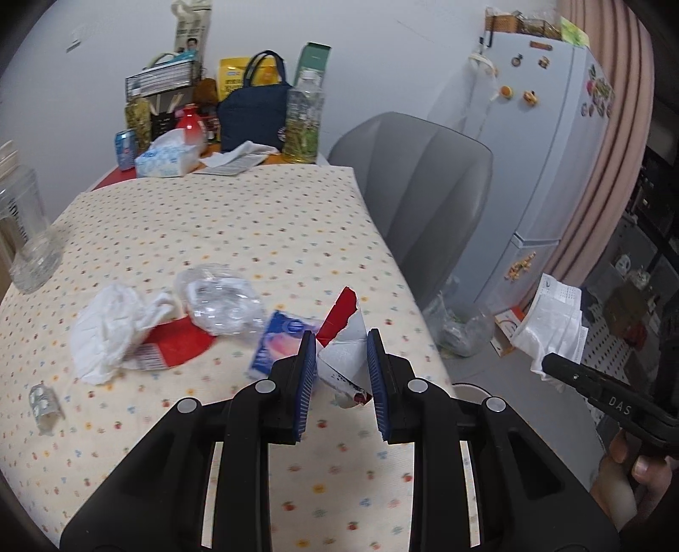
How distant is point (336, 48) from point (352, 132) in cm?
41.6

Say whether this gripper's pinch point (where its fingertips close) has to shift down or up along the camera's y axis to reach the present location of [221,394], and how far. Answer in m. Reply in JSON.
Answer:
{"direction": "down", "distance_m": 0.065}

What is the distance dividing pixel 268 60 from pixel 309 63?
0.19 meters

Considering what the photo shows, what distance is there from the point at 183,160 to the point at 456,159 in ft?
2.06

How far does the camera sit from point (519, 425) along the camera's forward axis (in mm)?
51

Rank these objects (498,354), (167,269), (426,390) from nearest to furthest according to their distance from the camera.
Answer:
(426,390), (167,269), (498,354)

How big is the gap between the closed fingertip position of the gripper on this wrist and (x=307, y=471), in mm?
112

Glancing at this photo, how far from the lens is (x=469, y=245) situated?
3.666 ft

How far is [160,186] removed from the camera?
429 mm

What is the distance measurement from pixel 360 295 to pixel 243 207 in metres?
0.25

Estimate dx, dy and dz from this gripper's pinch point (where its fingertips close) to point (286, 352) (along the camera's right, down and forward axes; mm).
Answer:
(-43, 31, 73)

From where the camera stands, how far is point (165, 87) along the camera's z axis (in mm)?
539

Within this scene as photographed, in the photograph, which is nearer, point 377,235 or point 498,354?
point 377,235

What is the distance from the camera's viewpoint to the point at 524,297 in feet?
4.02

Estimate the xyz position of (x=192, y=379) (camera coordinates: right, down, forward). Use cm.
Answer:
(-12.5, 9.2, 18.3)

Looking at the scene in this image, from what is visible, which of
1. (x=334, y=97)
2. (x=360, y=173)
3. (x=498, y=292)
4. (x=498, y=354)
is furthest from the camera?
(x=498, y=354)

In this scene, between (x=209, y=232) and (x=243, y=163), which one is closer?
(x=209, y=232)

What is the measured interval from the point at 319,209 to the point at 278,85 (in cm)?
40.9

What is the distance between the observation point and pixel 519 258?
0.90m

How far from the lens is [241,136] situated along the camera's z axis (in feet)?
1.87

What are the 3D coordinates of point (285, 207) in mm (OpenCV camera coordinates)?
(-88, -106, 415)

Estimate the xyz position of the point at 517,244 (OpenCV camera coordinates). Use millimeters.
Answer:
(711, -108, 859)

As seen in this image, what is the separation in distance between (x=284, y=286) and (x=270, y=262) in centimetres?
4.5

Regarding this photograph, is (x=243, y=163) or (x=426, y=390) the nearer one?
(x=426, y=390)

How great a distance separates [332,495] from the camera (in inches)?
5.28

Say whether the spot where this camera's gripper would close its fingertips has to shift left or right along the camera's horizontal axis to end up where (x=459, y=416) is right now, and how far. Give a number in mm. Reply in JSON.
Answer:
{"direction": "right", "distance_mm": 37}

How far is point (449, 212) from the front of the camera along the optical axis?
1.805 feet
